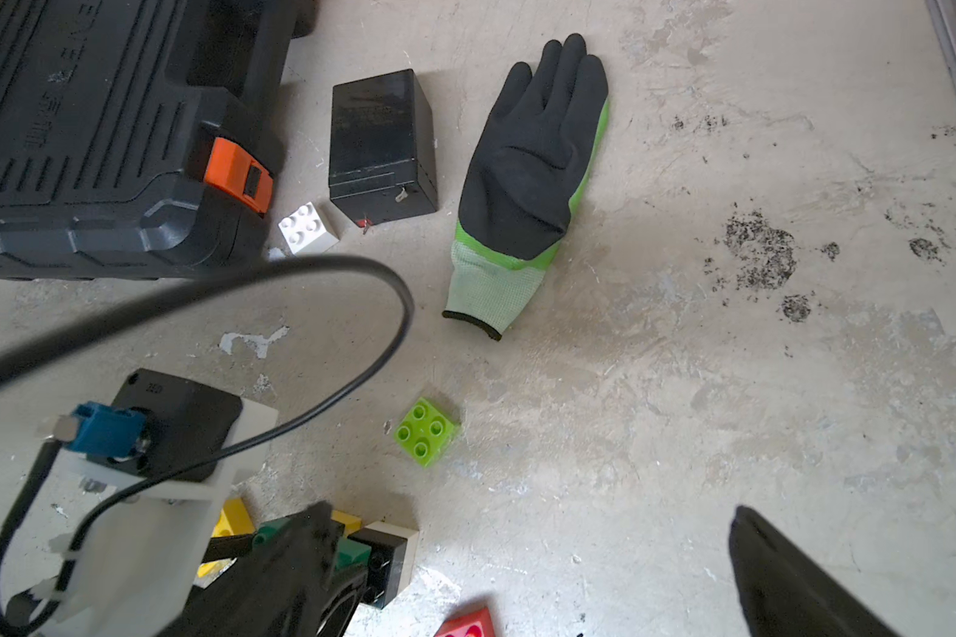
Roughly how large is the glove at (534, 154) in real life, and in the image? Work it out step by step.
Physical size ≈ 24.3 cm
Edges: (474, 324), (577, 34)
Apparent size = √((577 - 474)² + (324 - 34)²) = 308 px
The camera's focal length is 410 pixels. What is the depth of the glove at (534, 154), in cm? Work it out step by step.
Distance = focal length × physical size / apparent size = 410 × 24.3 / 308 = 32.3 cm
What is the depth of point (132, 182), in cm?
29.1
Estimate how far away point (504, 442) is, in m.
0.288
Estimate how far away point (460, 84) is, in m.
0.375
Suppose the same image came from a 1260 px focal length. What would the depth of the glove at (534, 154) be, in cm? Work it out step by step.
Distance = focal length × physical size / apparent size = 1260 × 24.3 / 308 = 99.4 cm
